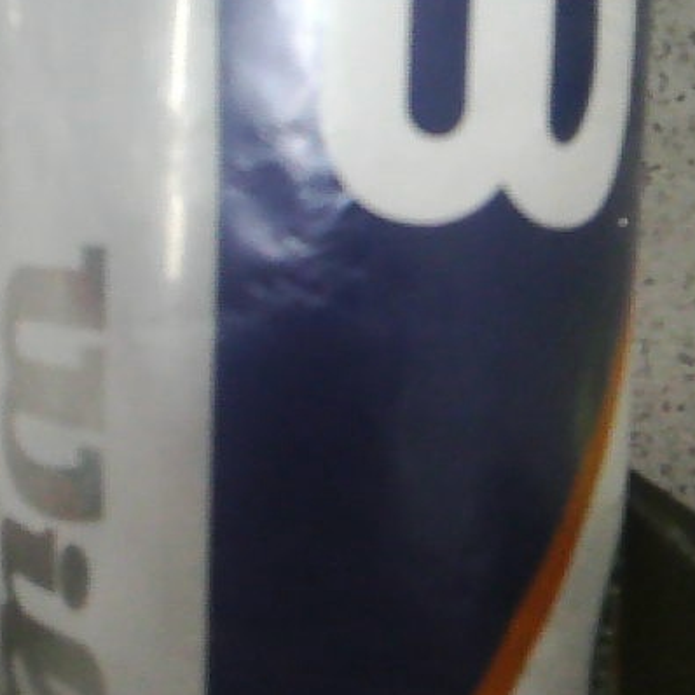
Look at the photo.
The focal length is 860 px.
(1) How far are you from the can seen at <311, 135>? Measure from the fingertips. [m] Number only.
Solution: 0.068
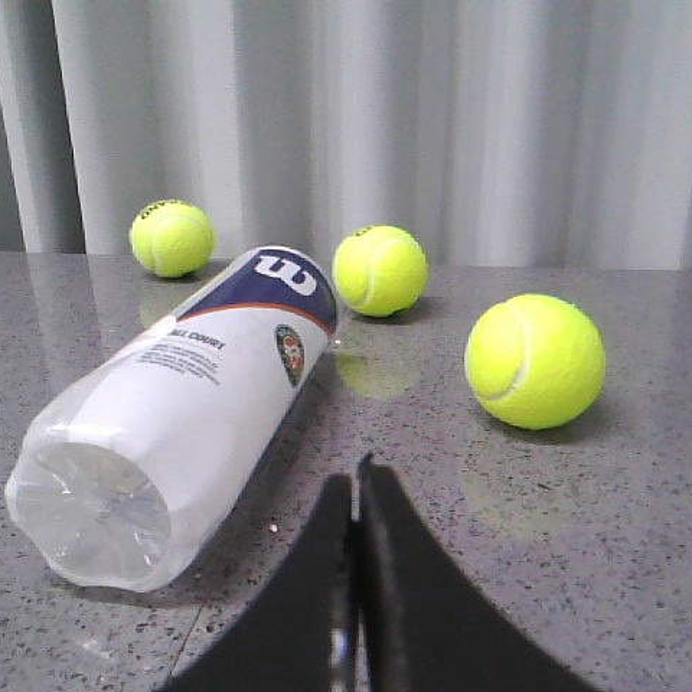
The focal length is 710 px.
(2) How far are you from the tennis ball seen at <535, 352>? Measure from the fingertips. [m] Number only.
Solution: 0.226
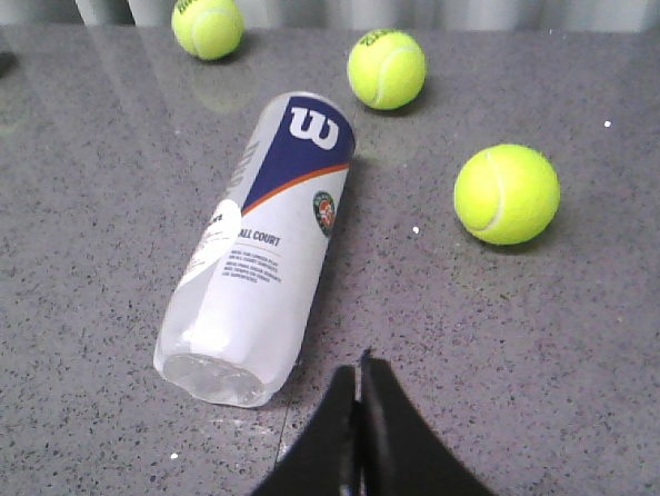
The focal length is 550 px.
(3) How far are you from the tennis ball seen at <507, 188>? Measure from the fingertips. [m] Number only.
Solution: 0.249
